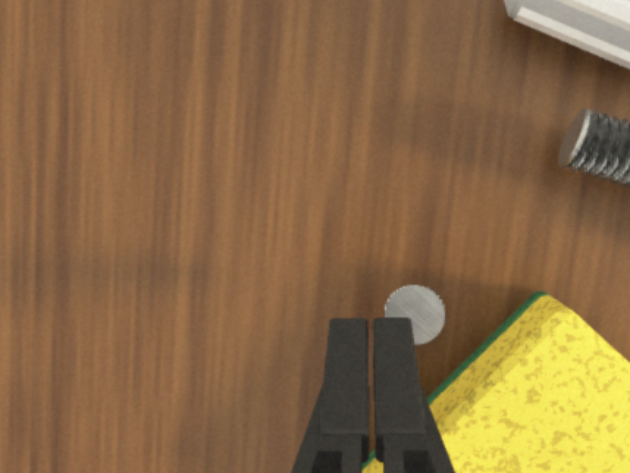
(1) The screwdriver at pixel [626, 13] is how far from the camera in inches?
Solution: From the viewpoint of this photo, the screwdriver at pixel [626, 13] is 4.1 inches away.
(2) How far off is the coin at pixel [419, 309] from whoever took this picture in inches?
Solution: The coin at pixel [419, 309] has a depth from the camera of 5.4 inches.
(3) Depth of the sponge at pixel [555, 459] from the viewer in inches?
Solution: The distance from the camera to the sponge at pixel [555, 459] is 4.2 inches.
